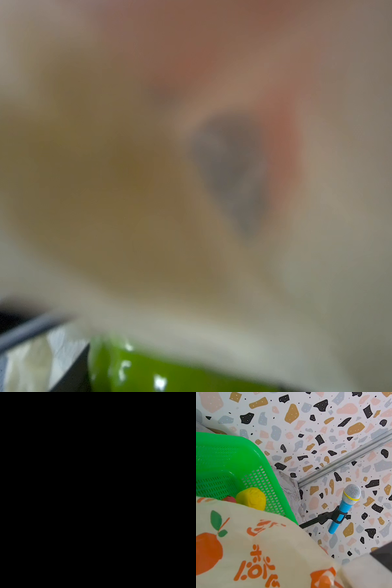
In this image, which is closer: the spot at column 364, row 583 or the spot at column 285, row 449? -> The spot at column 364, row 583
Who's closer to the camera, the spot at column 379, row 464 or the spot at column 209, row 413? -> The spot at column 209, row 413
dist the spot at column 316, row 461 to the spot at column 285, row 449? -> 17.0 cm
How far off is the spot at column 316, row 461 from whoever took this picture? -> 80.3 cm
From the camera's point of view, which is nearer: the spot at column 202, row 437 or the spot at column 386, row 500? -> The spot at column 202, row 437
